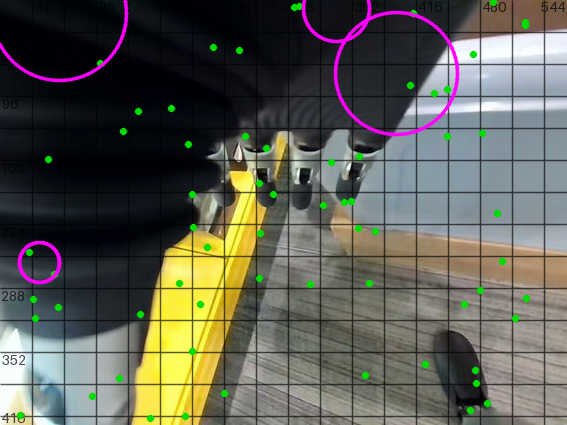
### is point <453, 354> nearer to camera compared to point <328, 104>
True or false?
false

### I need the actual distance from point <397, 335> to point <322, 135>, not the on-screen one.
~562 millimetres

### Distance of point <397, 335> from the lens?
~565 millimetres

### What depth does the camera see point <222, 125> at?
~63 millimetres

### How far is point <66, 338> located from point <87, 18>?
~57 millimetres

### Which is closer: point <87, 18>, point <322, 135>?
point <87, 18>

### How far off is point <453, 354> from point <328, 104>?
~550 millimetres

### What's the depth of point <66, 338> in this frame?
~57 millimetres

